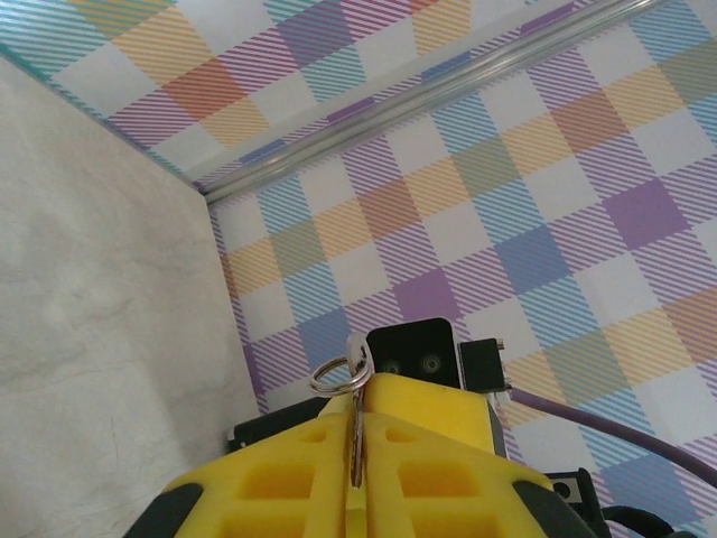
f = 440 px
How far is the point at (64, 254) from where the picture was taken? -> ~0.417 meters
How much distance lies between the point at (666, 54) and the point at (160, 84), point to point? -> ~0.788 meters
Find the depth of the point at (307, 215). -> ~0.800 meters
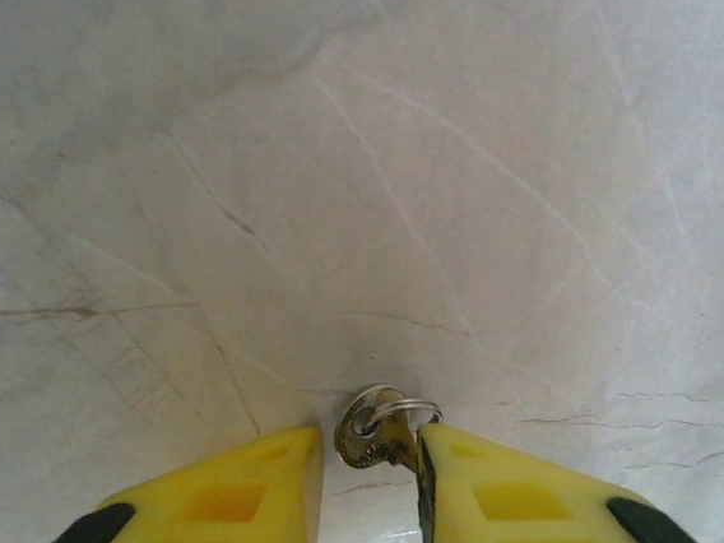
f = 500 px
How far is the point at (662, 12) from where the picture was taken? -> ~0.072 meters
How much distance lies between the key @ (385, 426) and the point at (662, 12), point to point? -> ~0.080 meters
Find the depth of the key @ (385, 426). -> ~0.092 meters
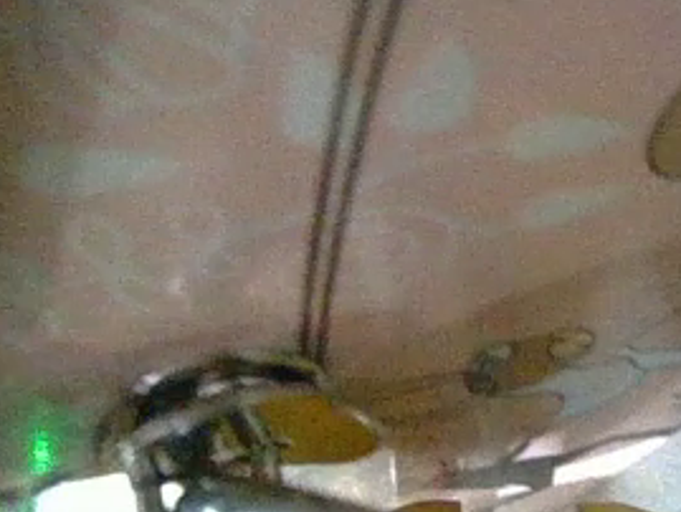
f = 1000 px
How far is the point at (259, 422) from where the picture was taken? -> ~0.080 meters
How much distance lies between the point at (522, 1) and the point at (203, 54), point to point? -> ~0.016 meters
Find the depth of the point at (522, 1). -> ~0.048 meters
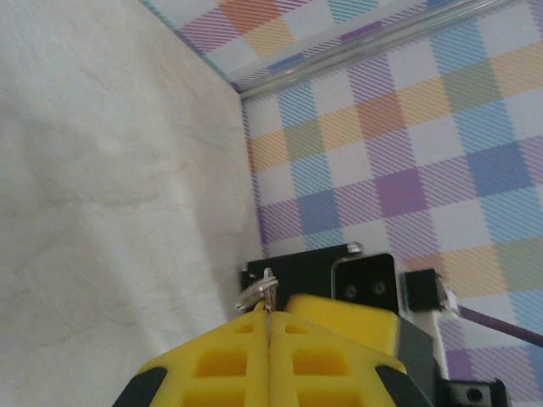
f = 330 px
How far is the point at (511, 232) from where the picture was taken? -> ~0.596 meters
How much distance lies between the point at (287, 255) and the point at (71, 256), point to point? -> ~0.328 meters
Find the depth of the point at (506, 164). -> ~0.614 meters
